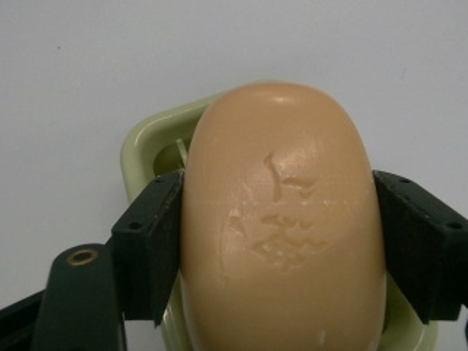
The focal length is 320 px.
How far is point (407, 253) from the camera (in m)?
0.08
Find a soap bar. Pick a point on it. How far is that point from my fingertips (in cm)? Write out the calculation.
Where the fingertips would meet: at (271, 196), depth ≈ 11.4 cm
Soap bar: at (284, 281), depth ≈ 7.1 cm
Ahead = object depth - fingertip depth = 7.1 - 11.4 = -4.3 cm
Right of the fingertips ≈ -0.1 cm
Down from the fingertips ≈ 1.6 cm
Distance = √(ahead² + right² + down²) = √((-4.3)² + (-0.1)² + 1.6²) = 4.6 cm
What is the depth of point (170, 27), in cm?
20.8
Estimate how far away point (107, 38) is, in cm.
20.5
